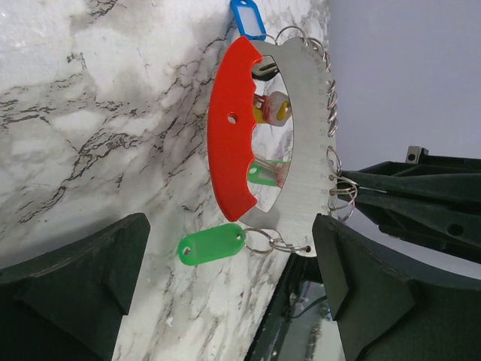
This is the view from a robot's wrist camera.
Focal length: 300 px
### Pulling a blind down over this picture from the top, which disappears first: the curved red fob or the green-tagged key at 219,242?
The curved red fob.

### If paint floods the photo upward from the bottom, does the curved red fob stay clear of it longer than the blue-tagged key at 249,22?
No.

